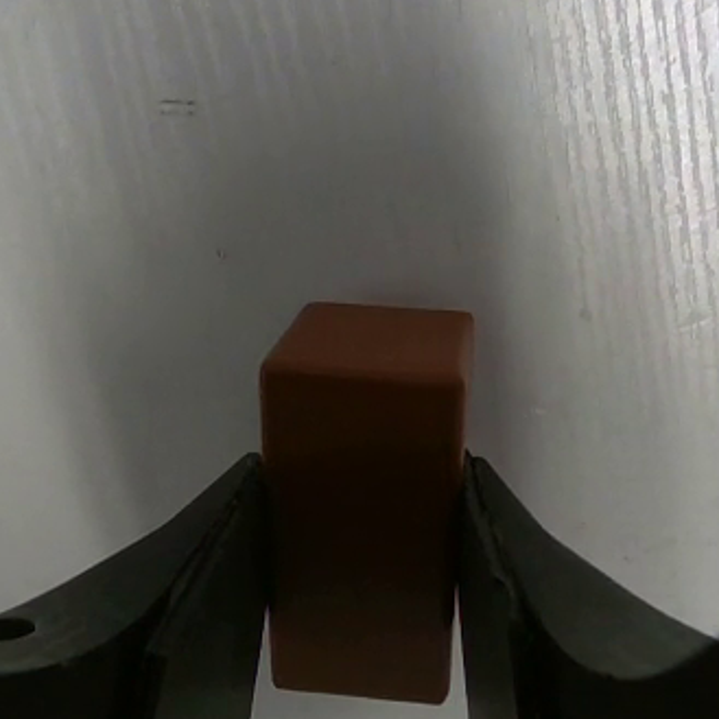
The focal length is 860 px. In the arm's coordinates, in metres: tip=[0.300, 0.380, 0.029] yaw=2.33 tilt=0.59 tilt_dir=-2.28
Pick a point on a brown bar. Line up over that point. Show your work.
Brown bar: pixel (366, 516)
Going straight down, the gripper lands at: (366, 473)
Gap right in the image ~ 0.003 m
Gap up in the image ~ 0.001 m
Image right, in the arm's axes = (cos(yaw), sin(yaw)) = (cos(2.33), sin(2.33)) = (-0.688, 0.725)
Image up, in the arm's axes = (-sin(yaw), cos(yaw)) = (-0.725, -0.688)
Move = gap right * image right + gap up * image up = 0.003 * (-0.688, 0.725) + 0.001 * (-0.725, -0.688) = (-0.003, 0.001) m
New position = tip + move = (0.300, 0.380) + (-0.003, 0.001) = (0.297, 0.381) m
Distance to move = sqrt((-0.003)**2 + 0.001**2) = 0.003 m
Lined up before the move (within 0.02 m)? 0.003 < 0.02, so yes
